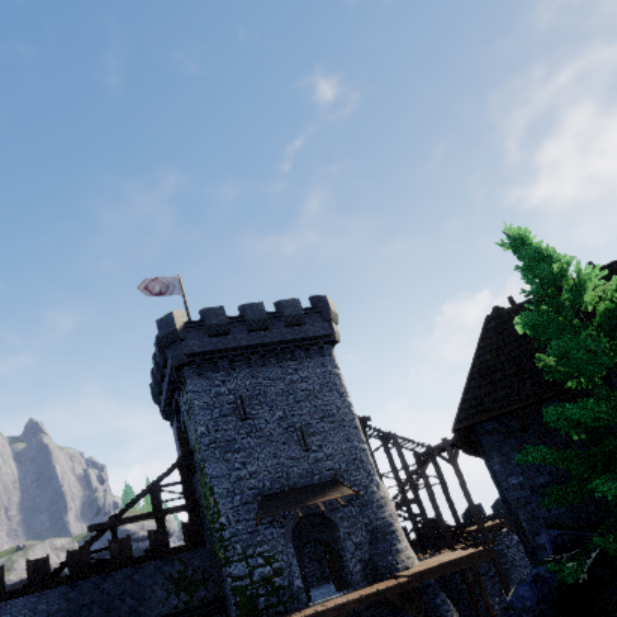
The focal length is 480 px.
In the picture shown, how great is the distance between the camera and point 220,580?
24082 mm

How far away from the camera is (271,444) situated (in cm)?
2676

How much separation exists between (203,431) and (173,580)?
25.3ft

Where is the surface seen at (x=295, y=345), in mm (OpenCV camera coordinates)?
(-962, 2535, 30279)

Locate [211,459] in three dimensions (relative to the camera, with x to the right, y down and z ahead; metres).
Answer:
(-5.37, 8.37, 25.18)

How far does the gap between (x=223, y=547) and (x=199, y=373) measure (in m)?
9.47

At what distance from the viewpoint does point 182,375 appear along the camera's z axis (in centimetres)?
2775

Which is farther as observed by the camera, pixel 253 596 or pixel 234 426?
pixel 234 426

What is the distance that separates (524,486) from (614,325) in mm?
4857

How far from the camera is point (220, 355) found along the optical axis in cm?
2817

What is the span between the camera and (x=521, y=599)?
9.26 metres

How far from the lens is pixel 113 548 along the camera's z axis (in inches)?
929

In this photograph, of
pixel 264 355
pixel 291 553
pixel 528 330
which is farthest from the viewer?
pixel 264 355

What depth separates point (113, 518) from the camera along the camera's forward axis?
24695mm

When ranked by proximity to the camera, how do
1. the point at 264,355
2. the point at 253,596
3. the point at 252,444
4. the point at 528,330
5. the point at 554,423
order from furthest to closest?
the point at 264,355 > the point at 252,444 > the point at 253,596 > the point at 528,330 > the point at 554,423

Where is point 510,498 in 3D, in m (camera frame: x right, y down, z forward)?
(5.22, 5.07, 12.75)

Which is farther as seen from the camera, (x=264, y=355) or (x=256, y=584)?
(x=264, y=355)

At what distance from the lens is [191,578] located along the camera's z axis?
927 inches

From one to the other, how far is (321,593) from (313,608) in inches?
202

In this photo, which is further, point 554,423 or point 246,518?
point 246,518

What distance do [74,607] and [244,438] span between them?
11.5 m

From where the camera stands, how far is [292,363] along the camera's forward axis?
2999 cm

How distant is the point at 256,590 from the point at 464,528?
16.5 m
